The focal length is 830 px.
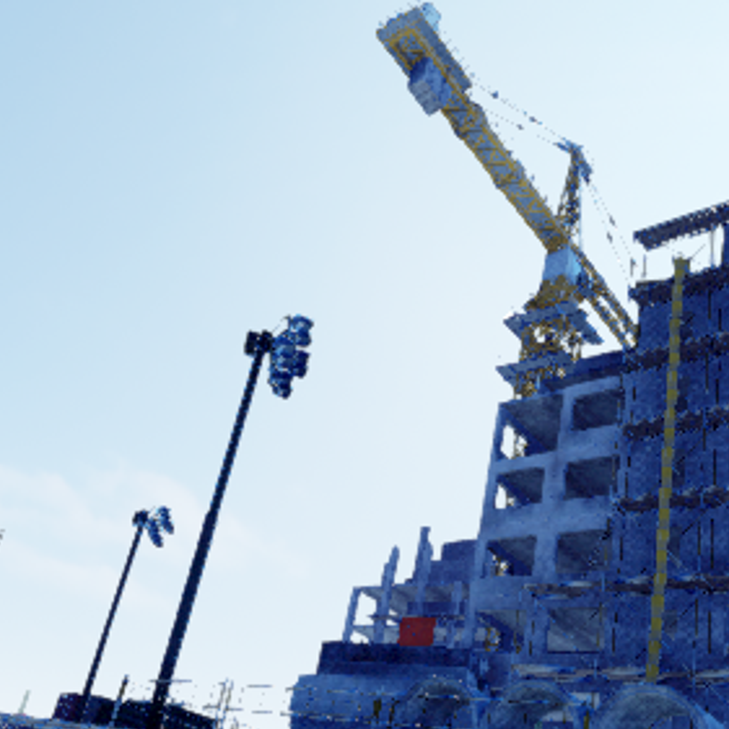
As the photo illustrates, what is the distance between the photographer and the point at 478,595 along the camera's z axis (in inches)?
1659

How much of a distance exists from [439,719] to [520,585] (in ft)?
91.8

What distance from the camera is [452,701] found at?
46.3ft

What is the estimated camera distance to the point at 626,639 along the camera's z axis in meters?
36.1

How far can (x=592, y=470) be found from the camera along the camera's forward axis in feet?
147

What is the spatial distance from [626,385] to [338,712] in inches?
1200

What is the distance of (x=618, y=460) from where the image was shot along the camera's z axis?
4342 centimetres

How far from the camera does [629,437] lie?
137ft

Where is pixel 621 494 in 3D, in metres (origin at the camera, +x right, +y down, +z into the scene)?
(12.28, 6.56, 40.58)

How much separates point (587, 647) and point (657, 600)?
12.5 metres

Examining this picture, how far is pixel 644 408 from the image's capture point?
42.6 meters

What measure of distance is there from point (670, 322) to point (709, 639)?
15230 mm

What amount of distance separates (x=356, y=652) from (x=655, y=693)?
30.6 feet

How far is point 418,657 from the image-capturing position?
1840 cm

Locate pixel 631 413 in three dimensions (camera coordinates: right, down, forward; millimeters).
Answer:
(13165, 2821, 42577)

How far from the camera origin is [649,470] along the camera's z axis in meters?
40.4

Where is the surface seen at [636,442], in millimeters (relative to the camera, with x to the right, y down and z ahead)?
(13239, 4163, 41752)

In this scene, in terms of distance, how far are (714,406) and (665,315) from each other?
808 centimetres
